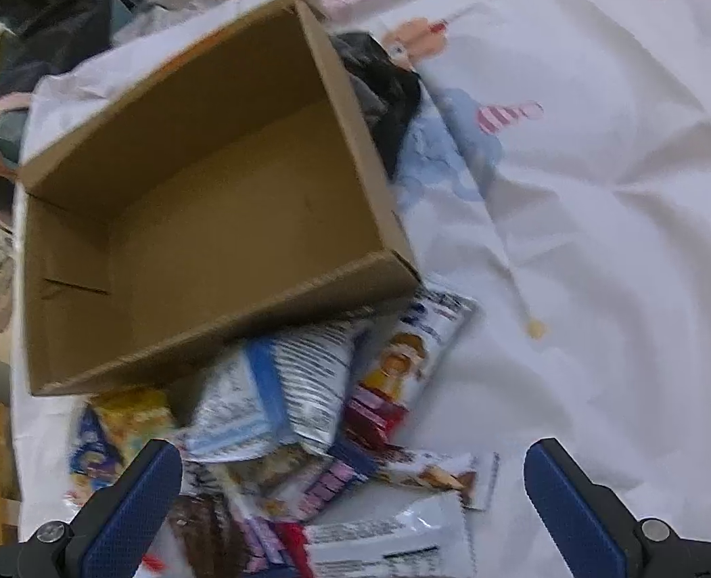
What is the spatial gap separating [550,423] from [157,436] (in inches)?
9.03

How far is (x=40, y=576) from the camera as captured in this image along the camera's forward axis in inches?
1.71

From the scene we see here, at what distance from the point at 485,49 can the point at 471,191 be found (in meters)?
0.159

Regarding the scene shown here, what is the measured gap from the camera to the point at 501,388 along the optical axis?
7.77 inches

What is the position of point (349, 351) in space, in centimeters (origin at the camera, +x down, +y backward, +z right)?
(3.3, -21.8, -0.3)

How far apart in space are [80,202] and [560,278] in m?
0.383

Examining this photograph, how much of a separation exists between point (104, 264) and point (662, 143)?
0.462 meters

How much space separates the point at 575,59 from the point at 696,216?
0.161 meters

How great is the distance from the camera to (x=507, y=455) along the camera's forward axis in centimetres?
18.1

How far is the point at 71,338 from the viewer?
28.3 centimetres

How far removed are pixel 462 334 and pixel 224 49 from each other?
0.750ft

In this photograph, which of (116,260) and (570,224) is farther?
(116,260)

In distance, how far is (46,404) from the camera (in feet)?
1.183

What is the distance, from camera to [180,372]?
26.0 cm

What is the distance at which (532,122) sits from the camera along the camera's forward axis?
0.848 ft

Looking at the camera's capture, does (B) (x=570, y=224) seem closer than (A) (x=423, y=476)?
No

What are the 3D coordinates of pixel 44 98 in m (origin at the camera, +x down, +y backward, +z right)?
(-0.334, -0.497, -0.514)

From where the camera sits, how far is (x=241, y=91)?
0.887 ft

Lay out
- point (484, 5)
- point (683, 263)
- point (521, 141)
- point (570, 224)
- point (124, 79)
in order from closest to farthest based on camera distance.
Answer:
point (683, 263)
point (570, 224)
point (521, 141)
point (484, 5)
point (124, 79)

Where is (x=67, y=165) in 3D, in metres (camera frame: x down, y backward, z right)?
(-0.105, -0.266, -0.229)

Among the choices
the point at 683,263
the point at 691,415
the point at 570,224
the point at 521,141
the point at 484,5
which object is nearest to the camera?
the point at 691,415

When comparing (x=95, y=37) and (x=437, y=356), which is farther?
(x=95, y=37)

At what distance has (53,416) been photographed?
0.324m
